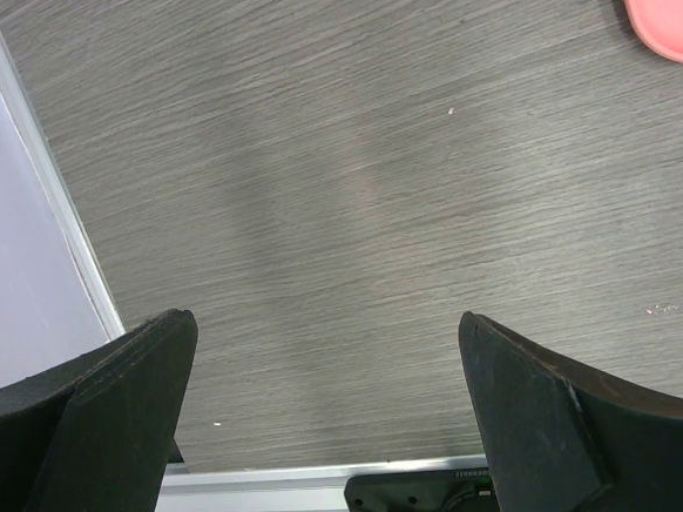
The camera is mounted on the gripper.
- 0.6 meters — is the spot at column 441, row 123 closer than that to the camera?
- Yes
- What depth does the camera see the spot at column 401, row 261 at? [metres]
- 0.278 meters
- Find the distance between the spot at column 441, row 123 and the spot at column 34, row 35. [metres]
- 0.270 meters
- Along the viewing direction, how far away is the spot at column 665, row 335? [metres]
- 0.251 meters
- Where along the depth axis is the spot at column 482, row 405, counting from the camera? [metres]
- 0.127 meters
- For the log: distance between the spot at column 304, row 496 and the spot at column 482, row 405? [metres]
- 0.274 meters
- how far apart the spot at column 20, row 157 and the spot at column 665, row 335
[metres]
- 0.461 meters
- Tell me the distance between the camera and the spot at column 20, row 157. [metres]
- 0.359 meters
